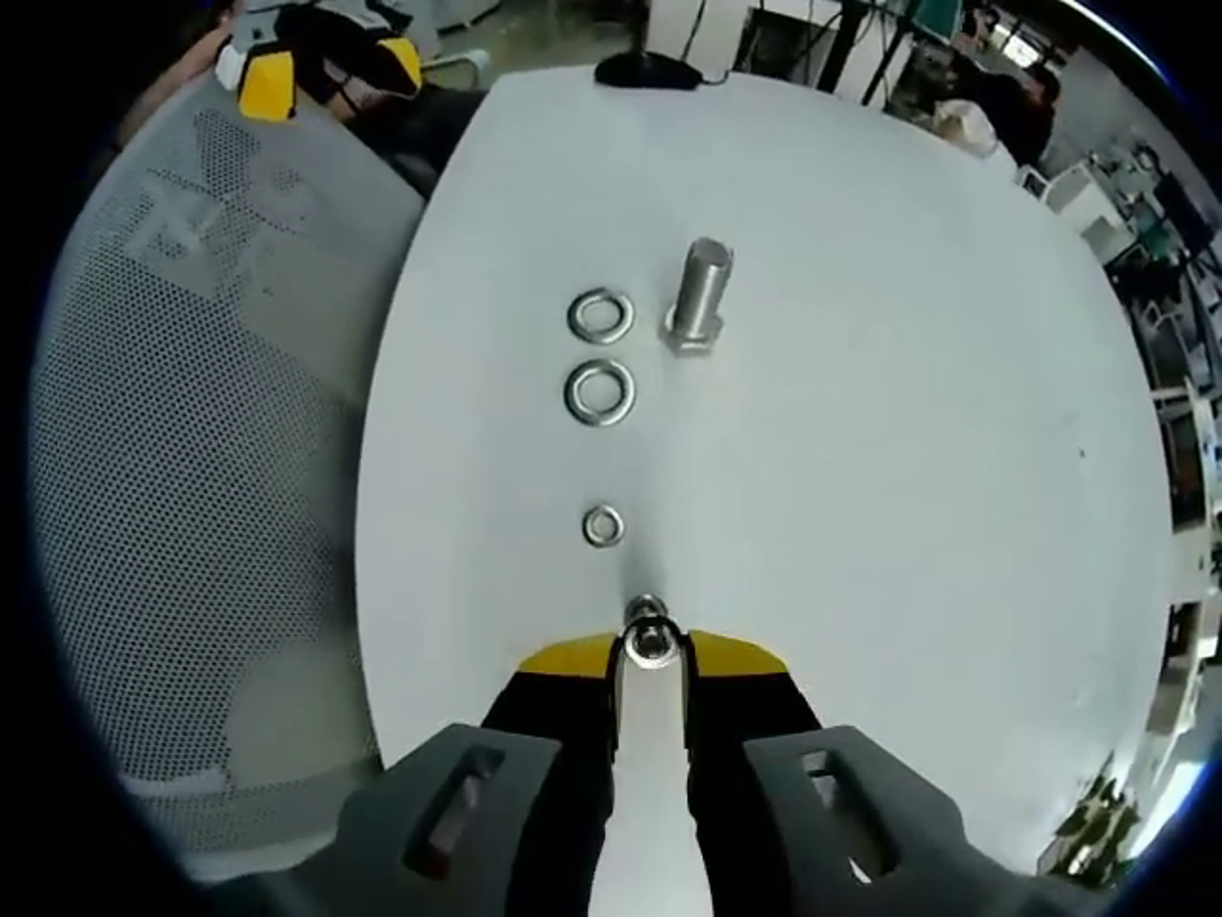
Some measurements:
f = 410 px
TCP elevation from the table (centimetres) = 5.0
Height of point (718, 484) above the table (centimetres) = 0.0
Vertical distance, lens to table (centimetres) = 18.7
